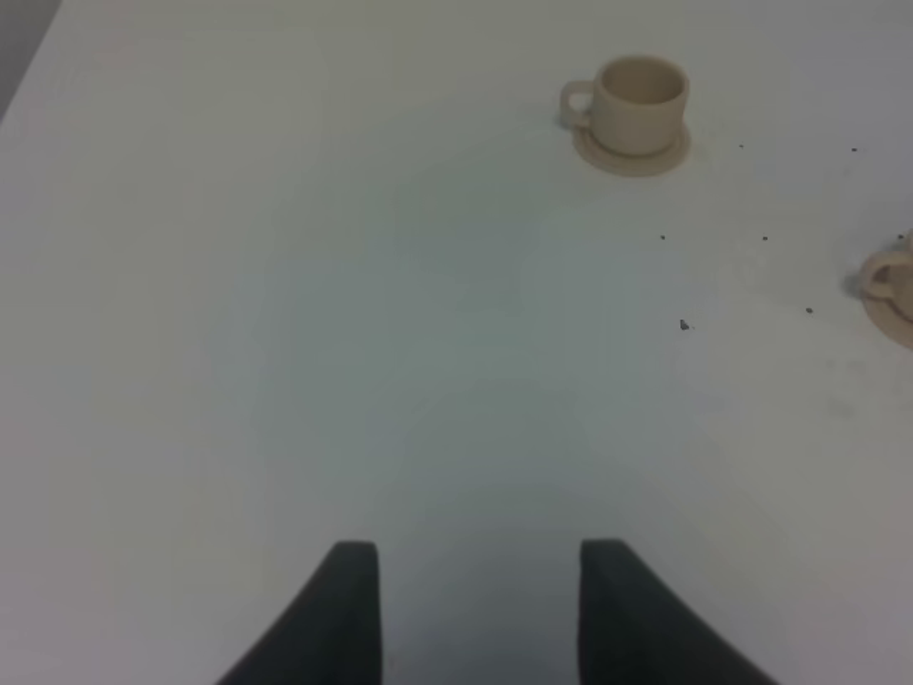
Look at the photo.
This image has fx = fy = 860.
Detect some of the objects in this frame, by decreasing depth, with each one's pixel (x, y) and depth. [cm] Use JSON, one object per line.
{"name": "beige saucer", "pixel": [585, 144], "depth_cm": 55.2}
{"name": "beige cup", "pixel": [639, 102], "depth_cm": 55.1}

